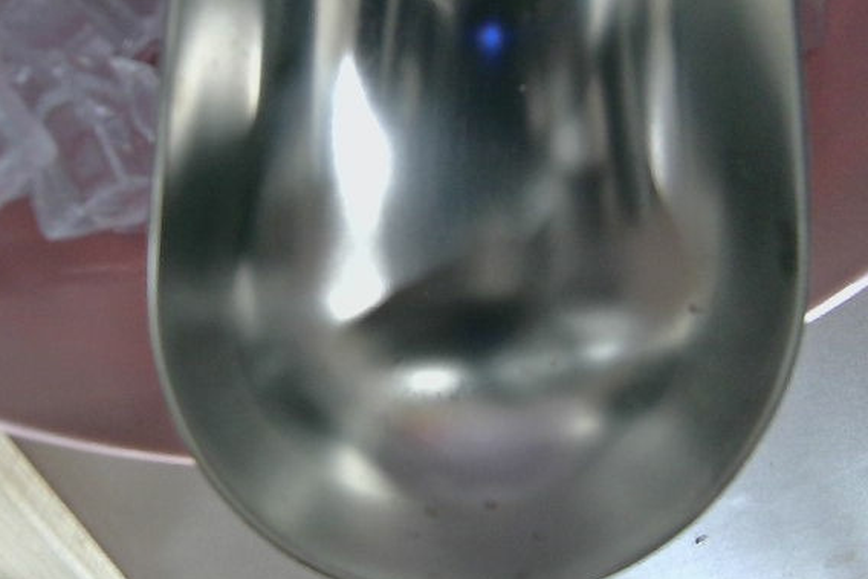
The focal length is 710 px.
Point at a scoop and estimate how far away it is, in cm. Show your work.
Location: (480, 225)
Opposite edges: (152, 253), (804, 253)
Span in the image = 804 − 152 = 652 px
Real span ≈ 10.3 cm
Depth = focal length × real span ÷ span in the image = 710 × 10.3 ÷ 652 = 11.2 cm
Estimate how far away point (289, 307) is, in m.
0.115
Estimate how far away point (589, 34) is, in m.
0.110
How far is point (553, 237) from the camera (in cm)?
11.6
